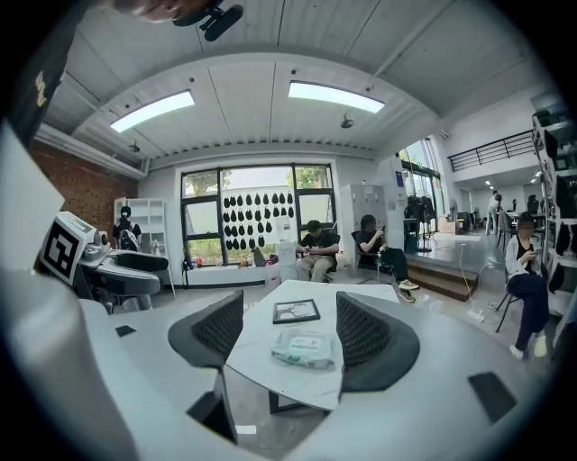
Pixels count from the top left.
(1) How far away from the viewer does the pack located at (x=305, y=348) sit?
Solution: 32.5 cm
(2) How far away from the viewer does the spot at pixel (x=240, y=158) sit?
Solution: 252.4 cm
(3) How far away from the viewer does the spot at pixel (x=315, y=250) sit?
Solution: 192.8 cm
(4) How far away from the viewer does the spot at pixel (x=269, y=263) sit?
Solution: 269.4 cm
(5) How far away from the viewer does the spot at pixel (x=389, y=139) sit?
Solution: 237.1 cm
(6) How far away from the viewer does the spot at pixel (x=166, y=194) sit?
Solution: 226.7 cm
